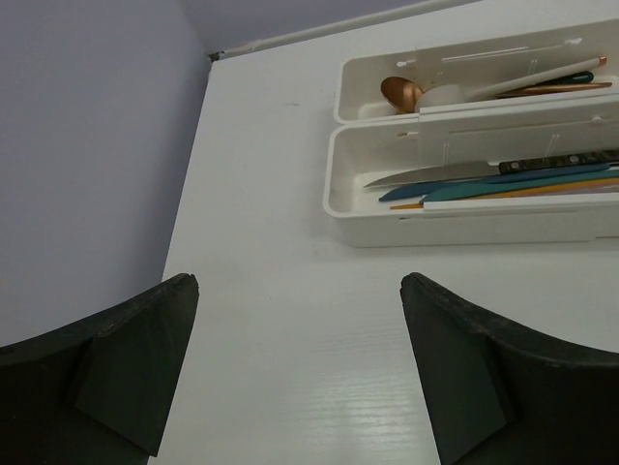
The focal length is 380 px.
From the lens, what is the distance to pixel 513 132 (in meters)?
0.317

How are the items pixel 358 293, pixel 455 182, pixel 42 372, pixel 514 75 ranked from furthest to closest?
pixel 514 75 > pixel 455 182 > pixel 358 293 > pixel 42 372

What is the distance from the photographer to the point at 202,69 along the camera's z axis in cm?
55.8

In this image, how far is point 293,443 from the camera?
27.3 centimetres

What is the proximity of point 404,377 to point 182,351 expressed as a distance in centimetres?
19.4

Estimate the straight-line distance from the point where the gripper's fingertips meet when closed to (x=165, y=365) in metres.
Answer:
0.056

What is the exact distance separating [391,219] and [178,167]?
302 millimetres

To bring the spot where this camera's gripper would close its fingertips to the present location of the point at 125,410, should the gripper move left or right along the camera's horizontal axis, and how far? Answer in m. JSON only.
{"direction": "left", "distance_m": 0.042}

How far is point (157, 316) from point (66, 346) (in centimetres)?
3.7

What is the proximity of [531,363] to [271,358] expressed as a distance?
0.885 feet

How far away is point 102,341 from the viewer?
0.279 ft

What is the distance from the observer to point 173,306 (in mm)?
127

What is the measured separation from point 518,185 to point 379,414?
222 mm

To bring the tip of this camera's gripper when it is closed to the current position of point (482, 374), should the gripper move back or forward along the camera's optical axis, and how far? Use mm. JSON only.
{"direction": "back", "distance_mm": 68}

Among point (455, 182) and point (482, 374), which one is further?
point (455, 182)

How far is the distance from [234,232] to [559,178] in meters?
0.302

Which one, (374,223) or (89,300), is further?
(89,300)

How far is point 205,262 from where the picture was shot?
1.245ft

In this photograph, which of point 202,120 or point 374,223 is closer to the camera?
point 374,223

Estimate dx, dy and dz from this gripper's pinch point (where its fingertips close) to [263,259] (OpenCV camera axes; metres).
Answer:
(-0.041, 0.004, 0.215)

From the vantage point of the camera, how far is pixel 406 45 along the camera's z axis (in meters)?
0.466

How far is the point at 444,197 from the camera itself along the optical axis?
0.337m

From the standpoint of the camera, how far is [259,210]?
0.395 metres

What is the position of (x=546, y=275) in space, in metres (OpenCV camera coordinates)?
(0.181, 0.029, 0.289)

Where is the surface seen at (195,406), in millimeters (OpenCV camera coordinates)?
(-95, 136, 305)

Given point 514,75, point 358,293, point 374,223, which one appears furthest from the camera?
point 514,75

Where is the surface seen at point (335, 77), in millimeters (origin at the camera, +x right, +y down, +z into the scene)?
(28, -198, 467)
